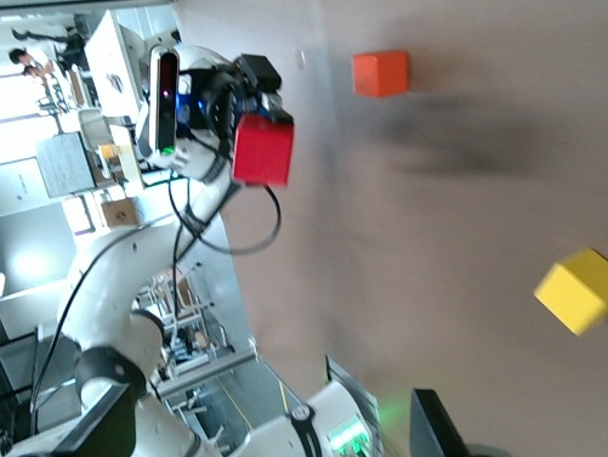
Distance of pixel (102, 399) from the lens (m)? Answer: 0.137 m, roughly.
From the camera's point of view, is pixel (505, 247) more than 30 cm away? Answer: Yes
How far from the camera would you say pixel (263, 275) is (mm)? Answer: 1284 mm, roughly.
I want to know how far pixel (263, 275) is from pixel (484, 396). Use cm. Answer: Close to 75.6 cm.
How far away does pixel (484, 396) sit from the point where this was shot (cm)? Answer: Approximately 62.2 cm.
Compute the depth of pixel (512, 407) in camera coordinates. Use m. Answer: Estimated at 0.581 m.
